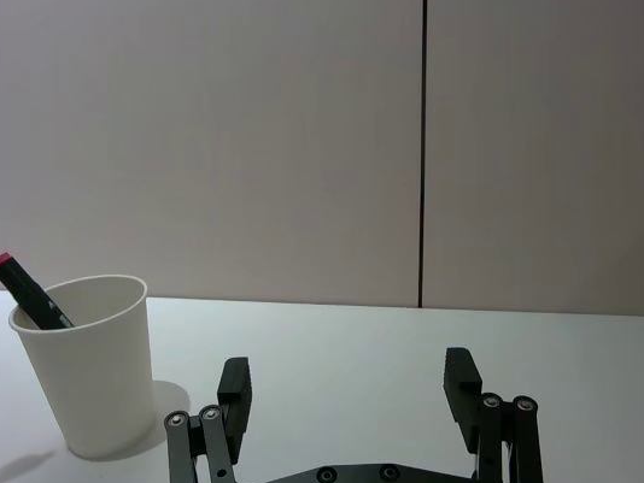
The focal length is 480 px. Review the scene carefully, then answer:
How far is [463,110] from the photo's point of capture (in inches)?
17.97

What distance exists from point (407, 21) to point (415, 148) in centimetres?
12.1

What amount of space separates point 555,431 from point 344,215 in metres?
0.283

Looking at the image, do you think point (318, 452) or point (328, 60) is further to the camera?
point (328, 60)

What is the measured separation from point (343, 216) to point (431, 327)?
15.2 cm

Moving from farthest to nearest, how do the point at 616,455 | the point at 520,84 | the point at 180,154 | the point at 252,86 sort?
the point at 180,154
the point at 252,86
the point at 520,84
the point at 616,455

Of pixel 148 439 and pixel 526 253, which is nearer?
pixel 148 439

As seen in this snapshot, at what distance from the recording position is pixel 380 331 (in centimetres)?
50.5

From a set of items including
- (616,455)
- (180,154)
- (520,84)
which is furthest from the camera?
(180,154)

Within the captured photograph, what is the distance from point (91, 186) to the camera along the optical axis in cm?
55.3

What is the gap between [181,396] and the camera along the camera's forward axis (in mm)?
422

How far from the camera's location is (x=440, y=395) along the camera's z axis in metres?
0.412

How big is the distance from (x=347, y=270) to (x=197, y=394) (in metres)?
0.211

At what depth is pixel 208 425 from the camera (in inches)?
5.32

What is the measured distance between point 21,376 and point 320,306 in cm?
30.4

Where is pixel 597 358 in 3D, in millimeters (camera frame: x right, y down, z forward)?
(265, 112, 448)

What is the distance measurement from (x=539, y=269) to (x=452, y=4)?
28.5cm

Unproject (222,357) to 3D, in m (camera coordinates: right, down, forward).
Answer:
(-0.098, 0.114, 0.474)

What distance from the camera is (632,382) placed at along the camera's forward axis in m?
0.416

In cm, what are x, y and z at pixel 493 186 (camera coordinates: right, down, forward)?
(17.6, -5.7, 48.0)

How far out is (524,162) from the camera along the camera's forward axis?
464 millimetres

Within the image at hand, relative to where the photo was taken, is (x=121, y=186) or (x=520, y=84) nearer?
(x=520, y=84)

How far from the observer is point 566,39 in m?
0.416
